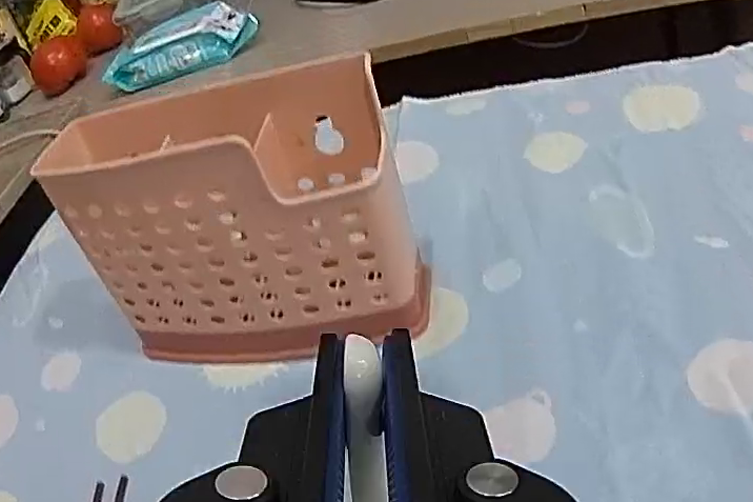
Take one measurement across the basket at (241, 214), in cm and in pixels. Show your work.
True size: about 16.0 cm
Edge pixels: (200, 87), (260, 360)
Size in the image = sqrt((260 - 200)^2 + (360 - 87)^2) = 280 px
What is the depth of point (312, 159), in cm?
36.1
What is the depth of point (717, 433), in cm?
24.7
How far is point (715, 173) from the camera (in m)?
0.379
